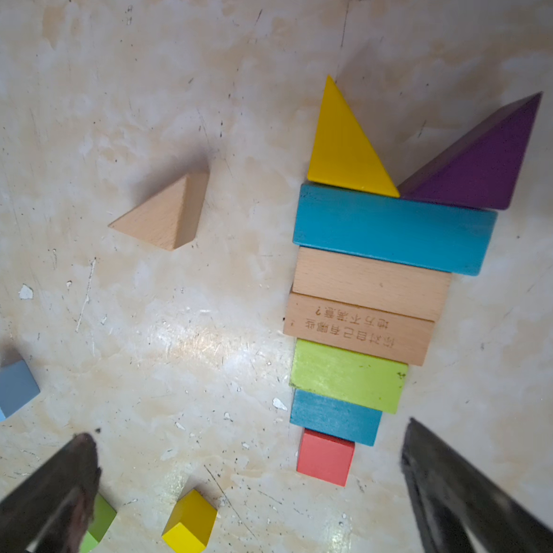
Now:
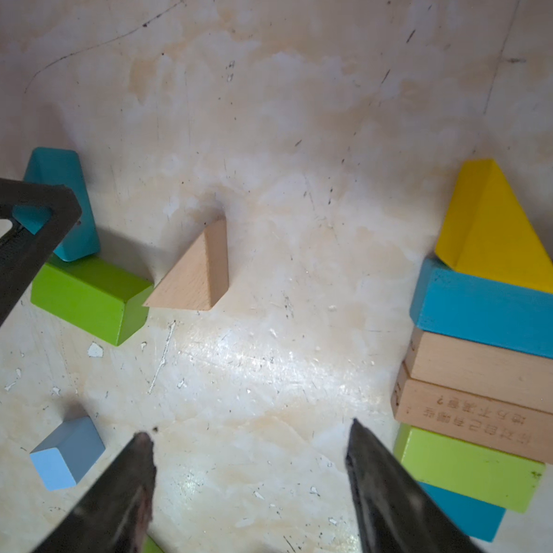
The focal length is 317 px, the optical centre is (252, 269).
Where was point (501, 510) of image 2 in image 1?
[378, 413]
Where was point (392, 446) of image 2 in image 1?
[289, 365]
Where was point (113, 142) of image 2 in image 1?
[31, 87]
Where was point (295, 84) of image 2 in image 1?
[184, 25]
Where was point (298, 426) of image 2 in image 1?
[209, 354]
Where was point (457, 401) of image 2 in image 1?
[332, 310]
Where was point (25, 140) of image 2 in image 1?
out of view
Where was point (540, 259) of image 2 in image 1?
[373, 163]
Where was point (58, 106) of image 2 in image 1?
out of view
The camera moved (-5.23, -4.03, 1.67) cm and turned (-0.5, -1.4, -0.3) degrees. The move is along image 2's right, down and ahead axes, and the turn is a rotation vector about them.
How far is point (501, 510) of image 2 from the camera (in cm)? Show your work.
Same point in image 1: (378, 413)
Lens distortion: small, but non-square pixels can throw off triangulation
Depth by eye ≈ 16.3 cm
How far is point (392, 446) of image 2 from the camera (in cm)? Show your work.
Same point in image 1: (289, 365)
Lens distortion: small, but non-square pixels can throw off triangulation
Depth by eye ≈ 18.4 cm
